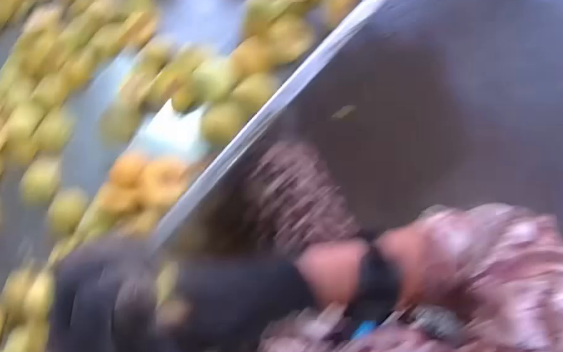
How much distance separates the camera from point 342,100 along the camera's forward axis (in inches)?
43.18

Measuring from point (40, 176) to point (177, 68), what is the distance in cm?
27.0

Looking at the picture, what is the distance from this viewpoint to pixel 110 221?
18.04 inches

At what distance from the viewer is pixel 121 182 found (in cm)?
47.4

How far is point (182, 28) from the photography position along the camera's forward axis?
0.59 m

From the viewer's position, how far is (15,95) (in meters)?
0.54

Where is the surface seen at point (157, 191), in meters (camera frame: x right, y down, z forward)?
(-0.158, 0.019, 0.474)

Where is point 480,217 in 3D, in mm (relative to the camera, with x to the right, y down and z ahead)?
(167, 33, 287)

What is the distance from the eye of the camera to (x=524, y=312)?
0.18 metres

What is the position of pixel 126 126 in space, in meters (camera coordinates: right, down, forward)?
(-0.228, -0.075, 0.531)

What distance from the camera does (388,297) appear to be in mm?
279

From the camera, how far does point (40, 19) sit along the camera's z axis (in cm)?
57.3

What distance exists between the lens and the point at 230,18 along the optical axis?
0.60 m
